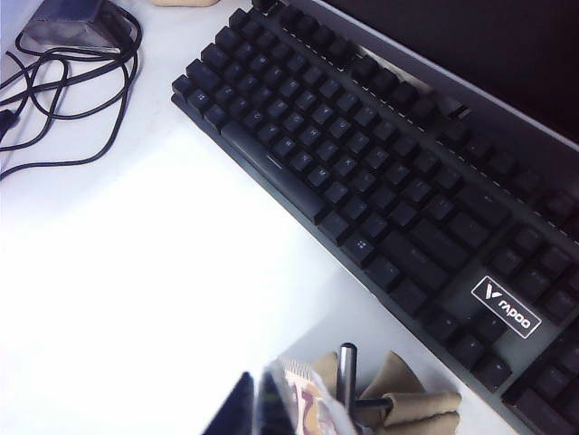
* **the white logo plate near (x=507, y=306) offset from gripper (L/R) (centimetres; use signs: + is right):** +14.0
* **forward distance from the gripper tips along the tool axis to the white logo plate (centimetres):** 13.4
